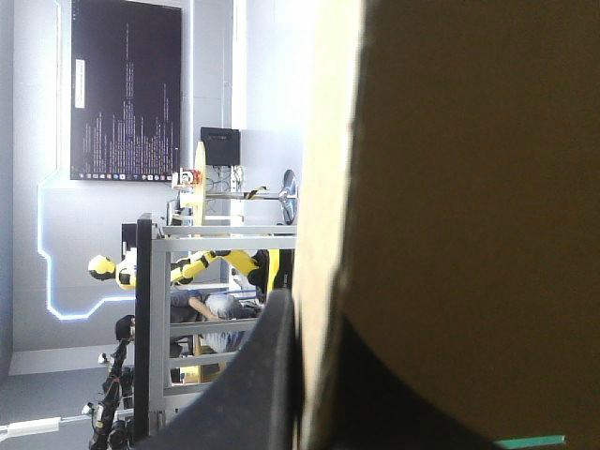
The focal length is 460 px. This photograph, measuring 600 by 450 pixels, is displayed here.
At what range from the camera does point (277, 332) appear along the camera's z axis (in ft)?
0.30

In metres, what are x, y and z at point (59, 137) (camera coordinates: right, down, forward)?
(-2.298, -0.627, 4.545)

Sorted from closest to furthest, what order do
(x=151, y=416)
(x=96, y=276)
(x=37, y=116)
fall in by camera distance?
1. (x=151, y=416)
2. (x=96, y=276)
3. (x=37, y=116)

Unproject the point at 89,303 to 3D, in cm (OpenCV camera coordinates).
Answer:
(-207.2, 102.0, 468.9)

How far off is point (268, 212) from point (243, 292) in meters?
0.71

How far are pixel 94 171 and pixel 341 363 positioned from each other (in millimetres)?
4978

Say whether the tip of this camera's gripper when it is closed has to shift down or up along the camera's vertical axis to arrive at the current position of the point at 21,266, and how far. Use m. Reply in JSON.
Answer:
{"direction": "down", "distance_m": 0.600}

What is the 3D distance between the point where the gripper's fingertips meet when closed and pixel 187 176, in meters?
2.96

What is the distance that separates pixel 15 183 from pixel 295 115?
9.814 feet

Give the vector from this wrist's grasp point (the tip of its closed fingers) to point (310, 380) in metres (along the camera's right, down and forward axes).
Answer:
(0.001, 0.002, -0.033)

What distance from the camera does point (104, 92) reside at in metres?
4.60

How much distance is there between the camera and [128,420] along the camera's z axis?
1.85 m

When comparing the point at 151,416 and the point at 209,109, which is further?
the point at 209,109

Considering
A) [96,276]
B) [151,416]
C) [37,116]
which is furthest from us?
[37,116]

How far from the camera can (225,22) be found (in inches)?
188.59

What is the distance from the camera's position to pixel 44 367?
4.46m

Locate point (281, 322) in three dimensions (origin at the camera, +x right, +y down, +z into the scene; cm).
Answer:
(-0.3, 2.5, 9.7)

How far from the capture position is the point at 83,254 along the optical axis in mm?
4653

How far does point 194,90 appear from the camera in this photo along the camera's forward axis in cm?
477.4

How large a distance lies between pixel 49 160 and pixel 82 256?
3.235ft

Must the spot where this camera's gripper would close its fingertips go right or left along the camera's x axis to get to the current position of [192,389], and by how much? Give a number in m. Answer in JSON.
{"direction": "left", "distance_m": 0.358}

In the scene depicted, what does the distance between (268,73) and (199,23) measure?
1.34m

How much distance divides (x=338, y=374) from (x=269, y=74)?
395.3 cm

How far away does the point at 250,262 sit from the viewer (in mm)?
3346

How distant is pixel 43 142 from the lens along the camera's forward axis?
4523 millimetres

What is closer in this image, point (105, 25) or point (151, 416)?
point (151, 416)

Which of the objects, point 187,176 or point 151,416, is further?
point 187,176
